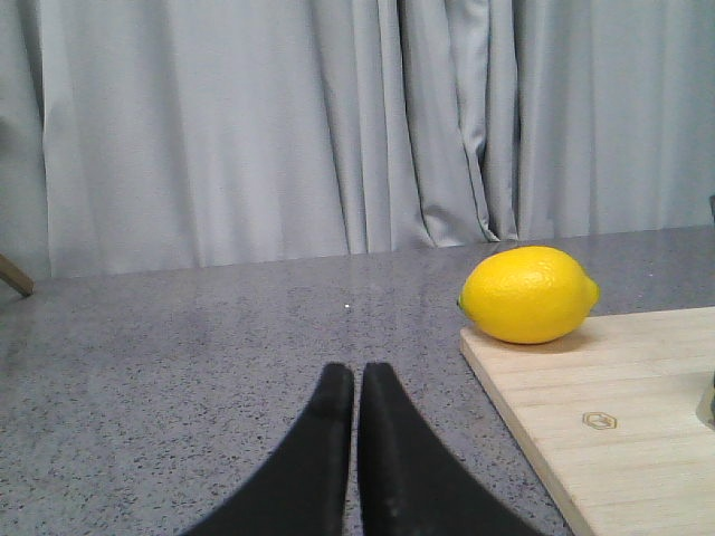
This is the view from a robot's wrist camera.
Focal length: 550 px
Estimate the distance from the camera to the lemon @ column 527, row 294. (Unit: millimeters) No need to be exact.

356 mm.

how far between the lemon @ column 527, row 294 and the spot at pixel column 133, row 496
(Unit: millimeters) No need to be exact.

254 mm.

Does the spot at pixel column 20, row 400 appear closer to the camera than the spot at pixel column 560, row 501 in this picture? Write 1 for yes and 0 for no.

0

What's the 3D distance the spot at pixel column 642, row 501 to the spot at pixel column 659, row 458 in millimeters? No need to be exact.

35 mm.

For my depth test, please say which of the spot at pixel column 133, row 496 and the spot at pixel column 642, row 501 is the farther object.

The spot at pixel column 133, row 496.

